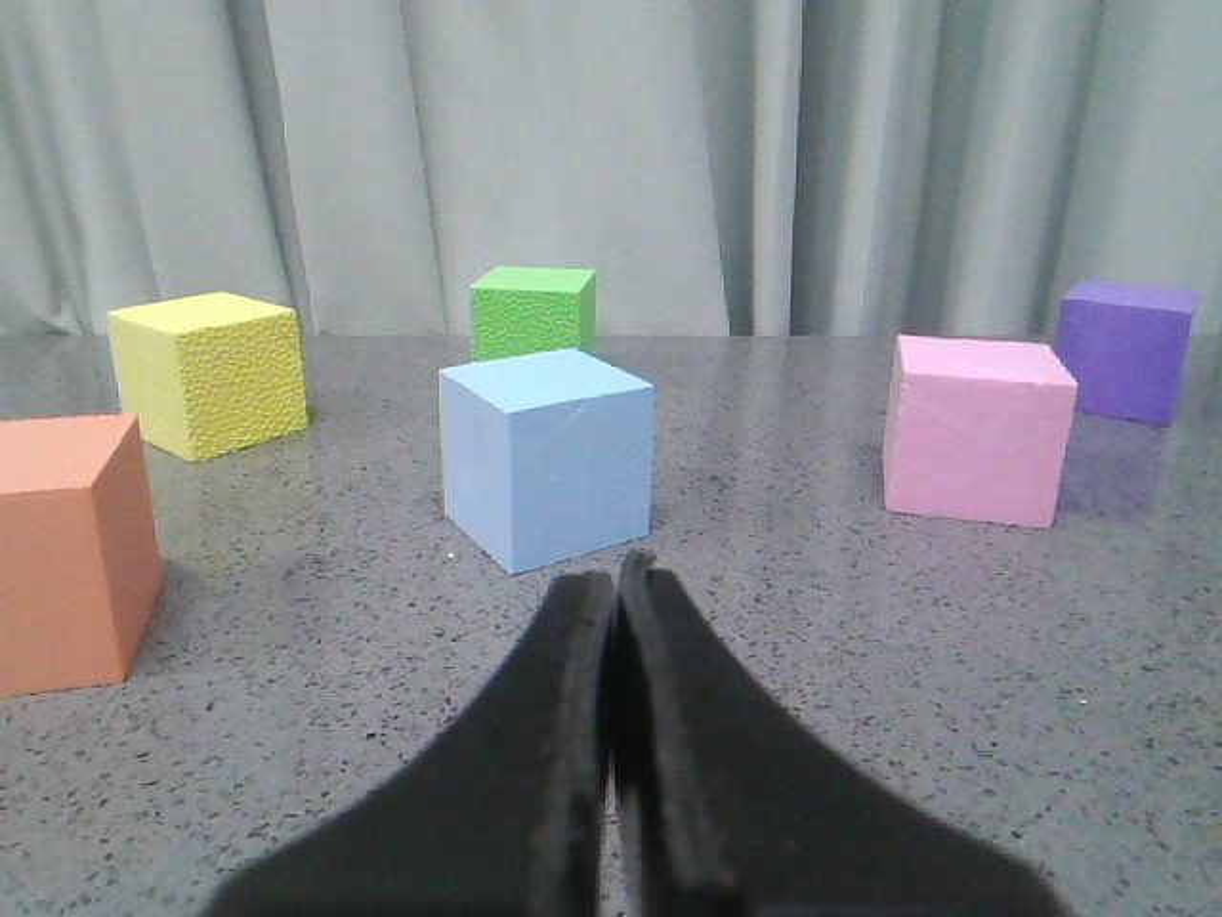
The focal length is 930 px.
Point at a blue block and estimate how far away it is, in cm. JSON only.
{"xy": [545, 430], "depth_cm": 32.0}
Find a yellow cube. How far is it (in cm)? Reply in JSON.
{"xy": [210, 373], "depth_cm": 41.9}
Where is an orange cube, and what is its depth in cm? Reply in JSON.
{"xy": [79, 539], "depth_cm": 25.3}
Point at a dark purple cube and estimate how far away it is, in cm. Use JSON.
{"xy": [1121, 333], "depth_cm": 48.3}
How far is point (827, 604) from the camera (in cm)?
31.5
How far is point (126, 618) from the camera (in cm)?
27.6
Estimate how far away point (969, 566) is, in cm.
34.0
